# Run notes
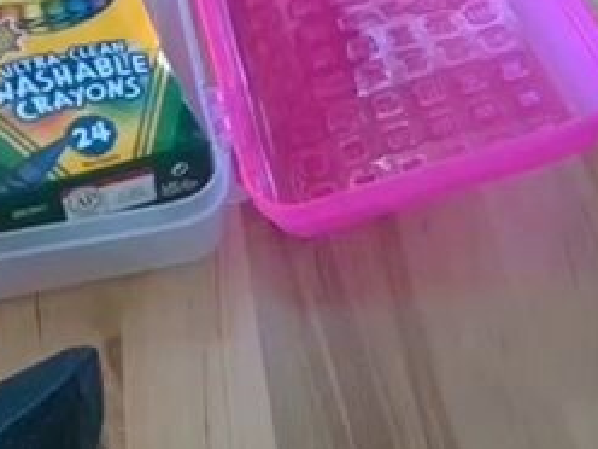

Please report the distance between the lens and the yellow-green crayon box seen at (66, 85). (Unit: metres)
Approximately 0.264 meters
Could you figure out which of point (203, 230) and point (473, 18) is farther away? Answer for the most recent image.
Point (473, 18)
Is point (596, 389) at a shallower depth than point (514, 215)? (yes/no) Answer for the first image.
Yes
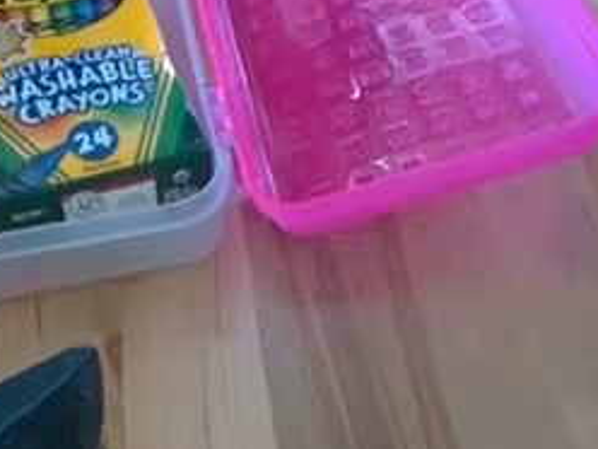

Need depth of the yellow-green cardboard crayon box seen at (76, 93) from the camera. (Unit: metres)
Approximately 0.263 meters
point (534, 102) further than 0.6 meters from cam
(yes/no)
No
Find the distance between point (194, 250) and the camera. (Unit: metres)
Approximately 0.259 meters
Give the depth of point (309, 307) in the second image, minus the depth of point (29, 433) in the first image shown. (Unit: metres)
0.175 meters
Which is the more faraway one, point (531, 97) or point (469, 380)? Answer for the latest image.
Point (531, 97)
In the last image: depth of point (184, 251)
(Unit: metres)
Approximately 0.260 meters
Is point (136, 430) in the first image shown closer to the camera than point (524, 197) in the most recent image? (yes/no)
Yes
